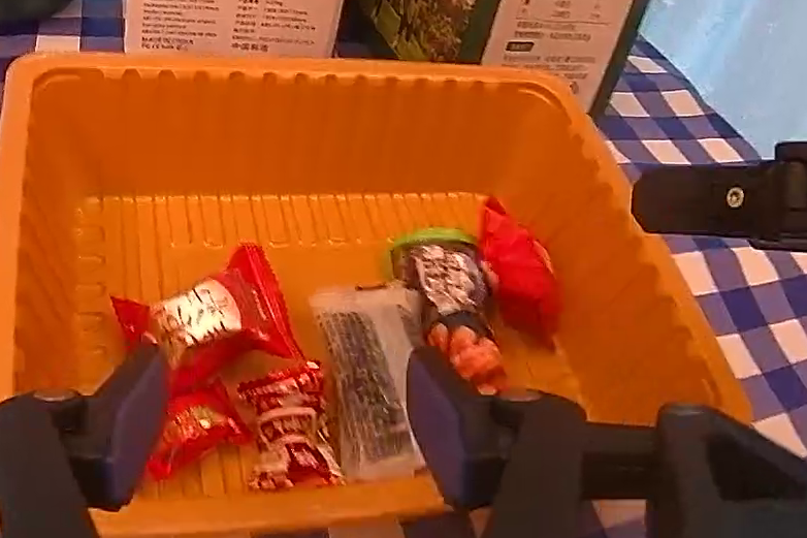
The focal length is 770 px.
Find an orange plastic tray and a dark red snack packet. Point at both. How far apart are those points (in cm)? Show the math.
Orange plastic tray: pixel (131, 175), depth: about 35.6 cm
Dark red snack packet: pixel (515, 262), depth: about 33.3 cm
Difference in the image plane: about 17.9 cm
Depth difference = 35.6 - 33.3 = 2.3 cm
Straight-line distance = sqrt(difference in the image plane^2 + depth difference^2) = sqrt(17.9^2 + 2.3^2) = 18.0 cm
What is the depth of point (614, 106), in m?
0.52
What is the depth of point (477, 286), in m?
0.33
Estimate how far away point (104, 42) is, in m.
0.48
